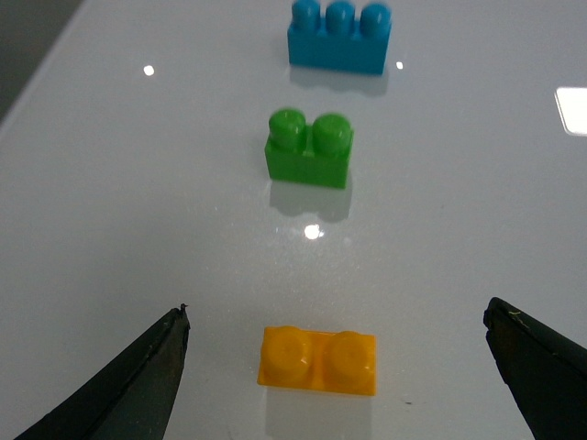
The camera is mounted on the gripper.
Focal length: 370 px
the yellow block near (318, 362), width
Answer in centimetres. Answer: Around 3.0 centimetres.
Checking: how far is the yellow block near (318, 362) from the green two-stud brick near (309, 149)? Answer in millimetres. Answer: Around 151 millimetres.
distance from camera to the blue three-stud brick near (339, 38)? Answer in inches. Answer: Around 13.3 inches.
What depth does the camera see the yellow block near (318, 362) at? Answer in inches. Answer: Around 7.5 inches.
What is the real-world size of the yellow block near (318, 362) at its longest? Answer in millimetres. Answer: Around 59 millimetres.
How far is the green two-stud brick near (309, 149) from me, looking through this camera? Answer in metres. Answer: Around 0.271 metres.
